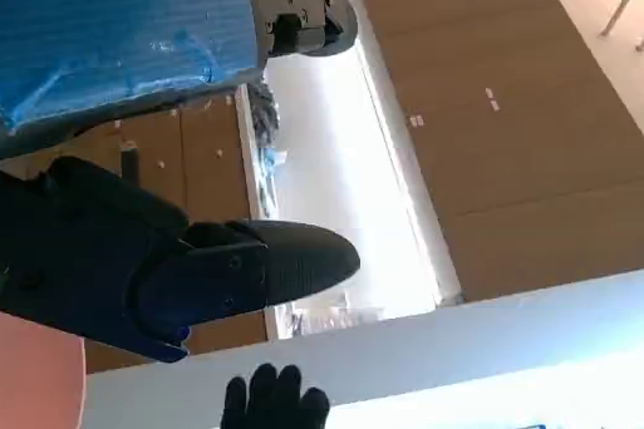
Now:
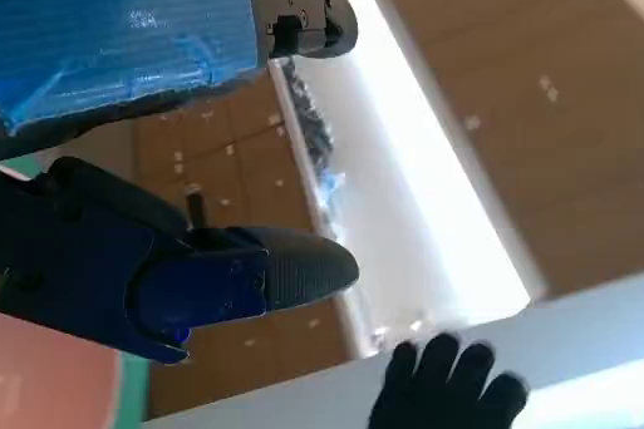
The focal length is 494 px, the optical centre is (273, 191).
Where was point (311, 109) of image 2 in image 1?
[263, 83]
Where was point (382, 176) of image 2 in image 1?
[323, 160]
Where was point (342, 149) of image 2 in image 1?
[286, 127]
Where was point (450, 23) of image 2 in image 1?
[410, 19]
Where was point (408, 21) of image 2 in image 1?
[371, 10]
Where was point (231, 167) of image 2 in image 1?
[172, 129]
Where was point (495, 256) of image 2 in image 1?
[418, 253]
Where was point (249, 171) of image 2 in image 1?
[190, 136]
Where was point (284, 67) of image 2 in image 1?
hidden
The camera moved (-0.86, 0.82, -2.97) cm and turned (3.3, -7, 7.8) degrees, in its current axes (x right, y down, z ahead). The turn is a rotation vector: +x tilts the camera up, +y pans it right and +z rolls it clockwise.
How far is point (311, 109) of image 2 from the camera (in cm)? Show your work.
Same point in image 1: (263, 83)
Lens distortion: small
Corrected for the turn = (263, 83) rotated by (-3.3, 7, -7.8) degrees = (311, 110)
Disparity in y = 110 - 109 = 1 px, too small to triangulate
Depth ≈ 278.1 cm
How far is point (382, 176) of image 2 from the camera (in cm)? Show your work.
Same point in image 1: (323, 160)
Lens distortion: small
Corrected for the turn = (323, 160) rotated by (-3.3, 7, -7.8) degrees = (382, 177)
Disparity in y = 177 - 176 = 1 px, too small to triangulate
Depth ≈ 242.1 cm
